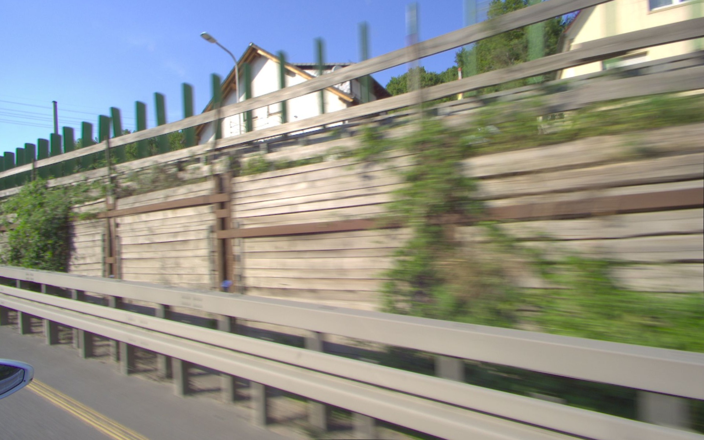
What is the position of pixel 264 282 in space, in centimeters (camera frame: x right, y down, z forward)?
(-106, 65, 435)

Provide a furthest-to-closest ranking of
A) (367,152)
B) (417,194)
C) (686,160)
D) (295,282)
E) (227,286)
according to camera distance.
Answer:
(227,286), (295,282), (367,152), (417,194), (686,160)

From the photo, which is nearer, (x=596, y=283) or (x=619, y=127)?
(x=596, y=283)

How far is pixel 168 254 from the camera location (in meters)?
5.35

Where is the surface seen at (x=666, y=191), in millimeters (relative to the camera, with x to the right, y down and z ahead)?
(2103, -228, 2415)

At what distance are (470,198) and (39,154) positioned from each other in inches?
431

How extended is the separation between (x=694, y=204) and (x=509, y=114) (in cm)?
133

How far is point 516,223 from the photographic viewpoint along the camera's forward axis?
9.62 feet

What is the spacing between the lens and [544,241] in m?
2.81

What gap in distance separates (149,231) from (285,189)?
2.87 meters

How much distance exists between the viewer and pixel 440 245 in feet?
10.5

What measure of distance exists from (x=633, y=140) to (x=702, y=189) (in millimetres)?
497

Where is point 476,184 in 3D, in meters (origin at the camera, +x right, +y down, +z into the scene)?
(1.04, -0.34, 3.03)

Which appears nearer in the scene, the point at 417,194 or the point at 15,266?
the point at 417,194

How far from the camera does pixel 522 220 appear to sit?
2874mm

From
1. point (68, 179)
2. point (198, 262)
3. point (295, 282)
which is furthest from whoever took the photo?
point (68, 179)

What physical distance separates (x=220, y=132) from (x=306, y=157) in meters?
2.29

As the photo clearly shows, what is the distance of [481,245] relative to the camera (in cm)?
303

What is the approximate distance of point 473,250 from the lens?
3.02 metres

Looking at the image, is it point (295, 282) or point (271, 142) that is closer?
point (295, 282)

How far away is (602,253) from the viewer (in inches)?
101

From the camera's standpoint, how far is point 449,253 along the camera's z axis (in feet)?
10.2

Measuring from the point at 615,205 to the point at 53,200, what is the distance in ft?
30.7
